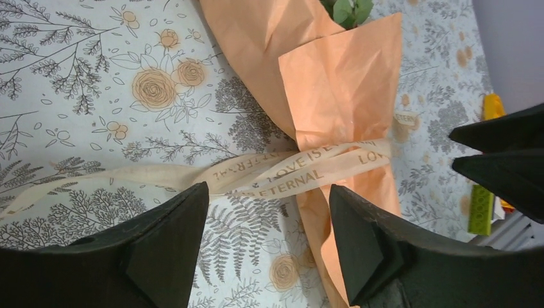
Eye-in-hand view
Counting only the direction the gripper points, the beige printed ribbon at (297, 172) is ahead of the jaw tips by 3.1 inches.
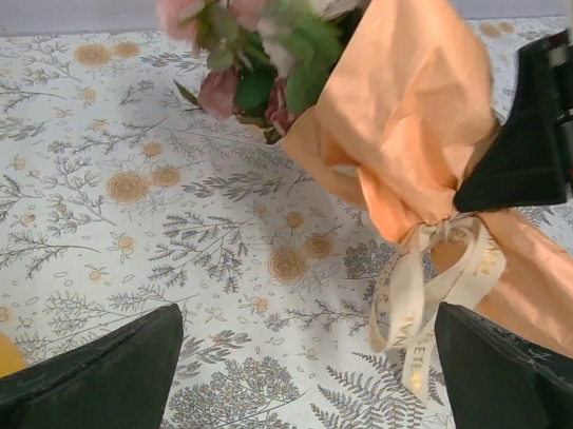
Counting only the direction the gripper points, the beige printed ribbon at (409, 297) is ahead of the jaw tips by 4.1 inches.
